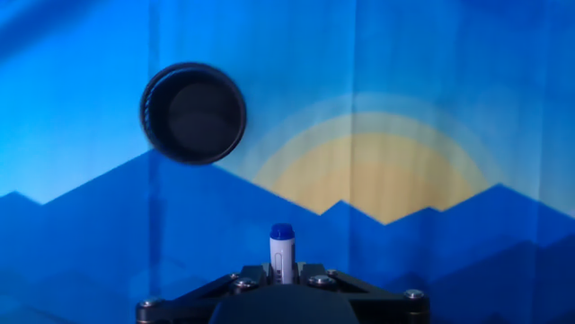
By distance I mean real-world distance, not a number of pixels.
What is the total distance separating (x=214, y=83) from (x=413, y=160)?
9.46 inches

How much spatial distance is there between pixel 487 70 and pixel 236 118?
0.958 feet

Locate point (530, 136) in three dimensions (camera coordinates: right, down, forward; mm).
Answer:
(282, -26, 479)

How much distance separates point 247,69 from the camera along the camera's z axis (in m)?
0.44

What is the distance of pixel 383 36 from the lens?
17.94 inches

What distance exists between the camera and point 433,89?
0.47 metres

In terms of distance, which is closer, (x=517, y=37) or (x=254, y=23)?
(x=254, y=23)

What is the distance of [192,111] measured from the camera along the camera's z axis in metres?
0.44

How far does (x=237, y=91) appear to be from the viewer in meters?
0.35

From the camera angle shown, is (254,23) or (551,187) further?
(551,187)

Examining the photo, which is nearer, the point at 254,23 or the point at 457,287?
the point at 254,23

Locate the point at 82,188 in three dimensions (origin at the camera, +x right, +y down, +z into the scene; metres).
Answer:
(-0.221, 0.032, 0.434)

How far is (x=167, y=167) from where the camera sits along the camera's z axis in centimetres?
44.1

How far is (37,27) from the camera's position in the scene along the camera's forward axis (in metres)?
0.42

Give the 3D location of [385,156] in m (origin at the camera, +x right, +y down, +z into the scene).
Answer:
(0.109, -0.002, 0.464)

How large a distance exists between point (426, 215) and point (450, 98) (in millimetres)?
137

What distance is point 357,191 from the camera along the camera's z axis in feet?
1.52

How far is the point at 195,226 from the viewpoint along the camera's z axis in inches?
17.62

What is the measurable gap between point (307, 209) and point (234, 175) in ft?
0.30

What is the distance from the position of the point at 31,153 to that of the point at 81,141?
0.169 ft

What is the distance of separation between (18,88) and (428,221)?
468 mm
